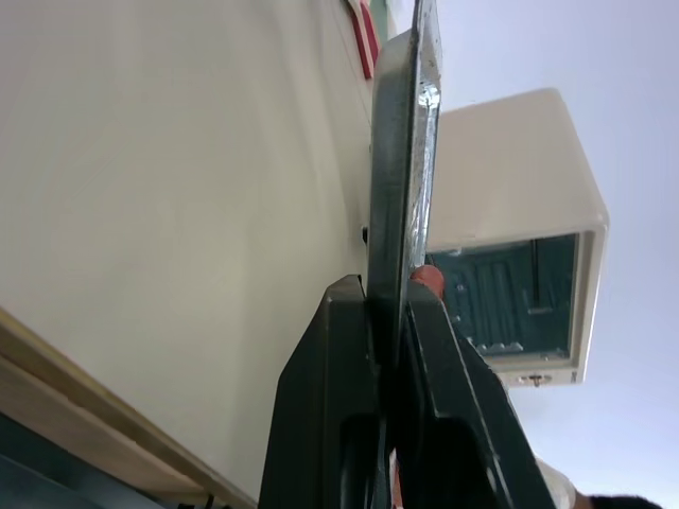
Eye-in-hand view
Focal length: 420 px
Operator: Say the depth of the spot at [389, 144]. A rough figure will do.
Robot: Around 7 cm
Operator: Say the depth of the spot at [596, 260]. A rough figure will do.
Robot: Around 31 cm
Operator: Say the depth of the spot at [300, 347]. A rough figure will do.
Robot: Around 7 cm
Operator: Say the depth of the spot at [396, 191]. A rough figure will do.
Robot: Around 6 cm
